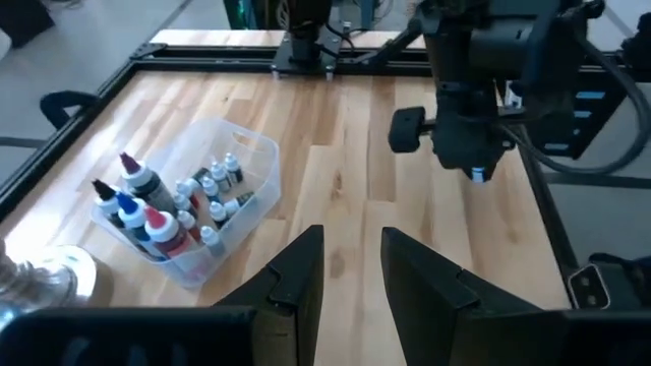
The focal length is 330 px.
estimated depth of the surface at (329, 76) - 65.0 centimeters
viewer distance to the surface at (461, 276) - 7.2 centimeters
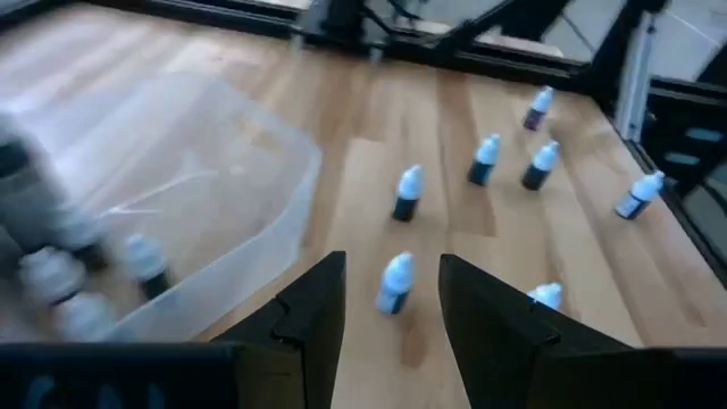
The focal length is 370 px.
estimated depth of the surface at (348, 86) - 45.6 centimeters
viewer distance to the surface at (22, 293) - 21.3 centimeters
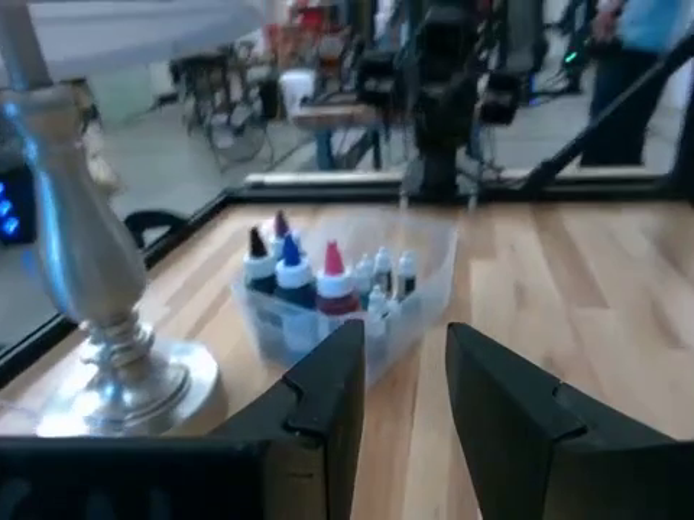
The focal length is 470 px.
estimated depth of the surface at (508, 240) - 59.7 centimeters
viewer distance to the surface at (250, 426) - 6.0 centimeters
